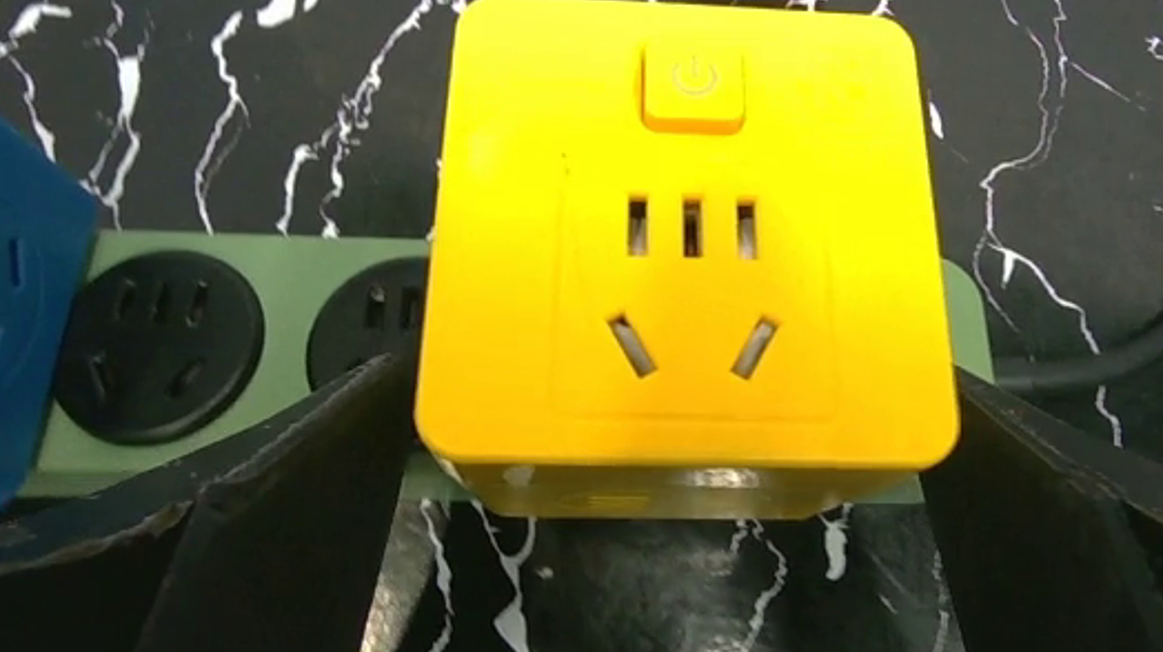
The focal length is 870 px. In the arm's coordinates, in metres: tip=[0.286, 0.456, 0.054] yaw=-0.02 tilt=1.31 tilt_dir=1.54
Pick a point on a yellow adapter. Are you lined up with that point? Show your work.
Yellow adapter: at (686, 302)
Where the gripper would land if lowered straight down: (657, 382)
Offset right in the picture ≈ 0.002 m
Offset up in the picture ≈ -0.006 m (measured in the arm's xy plane; from this camera angle, the point appears above the landing spot)
Picture right, in the arm's axes = (cos(yaw), sin(yaw)) = (cos(-0.02), sin(-0.02)) = (1.000, -0.020)
Picture up, in the arm's axes = (-sin(yaw), cos(yaw)) = (0.020, 1.000)
Move = offset right × picture right + offset up × picture up = 0.002 × (1.000, -0.020) + (-0.006) × (0.020, 1.000) = (0.002, -0.006) m
Goal = tip + move = (0.286, 0.456) + (0.002, -0.006) = (0.288, 0.450) m
Distance to move = √(0.002² + (-0.006)²) = 0.006 m
Lined up (within 0.02 m)? 0.006 < 0.02, so yes
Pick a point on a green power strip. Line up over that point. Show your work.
Green power strip: at (296, 271)
Where the gripper would land if lowered straight down: (657, 382)
Offset right in the picture ≈ -0.068 m
Offset up in the picture ≈ 0.023 m
Picture right, in the arm's axes = (cos(yaw), sin(yaw)) = (cos(-0.02), sin(-0.02)) = (1.000, -0.020)
Picture up, in the arm's axes = (-sin(yaw), cos(yaw)) = (0.020, 1.000)
Move = offset right × picture right + offset up × picture up = -0.068 × (1.000, -0.020) + 0.023 × (0.020, 1.000) = (-0.068, 0.024) m
Goal = tip + move = (0.286, 0.456) + (-0.068, 0.024) = (0.218, 0.480) m
Distance to move = √((-0.068)² + 0.024²) = 0.072 m
Lined up already (within 0.02 m)? 0.072 ≥ 0.02, so no
